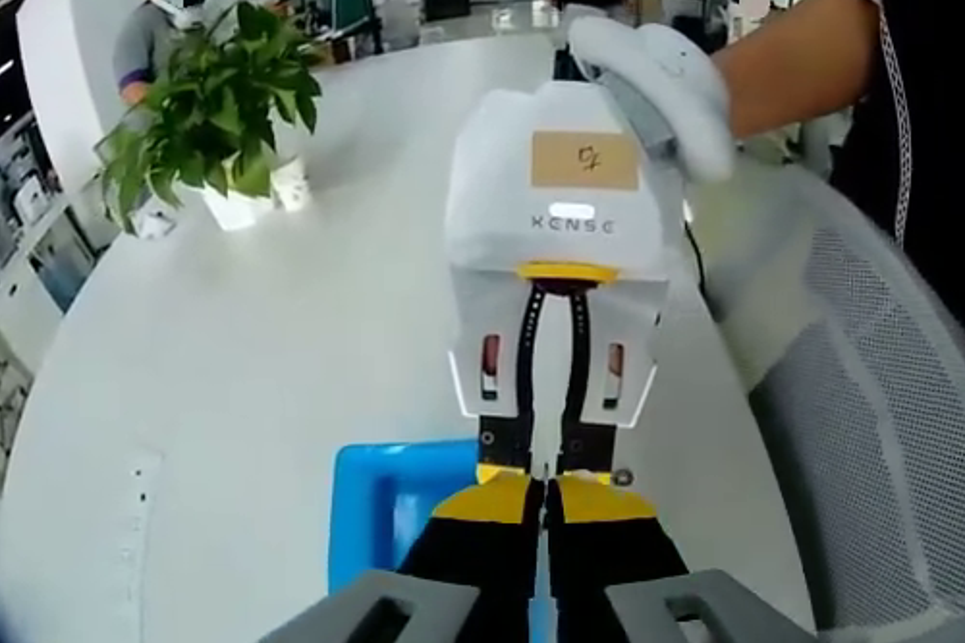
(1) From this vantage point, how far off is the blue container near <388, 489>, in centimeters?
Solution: 26.2
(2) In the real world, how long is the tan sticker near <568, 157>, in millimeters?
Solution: 26
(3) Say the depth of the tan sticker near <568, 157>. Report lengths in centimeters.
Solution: 9.4
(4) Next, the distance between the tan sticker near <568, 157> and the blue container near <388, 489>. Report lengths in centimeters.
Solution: 27.1
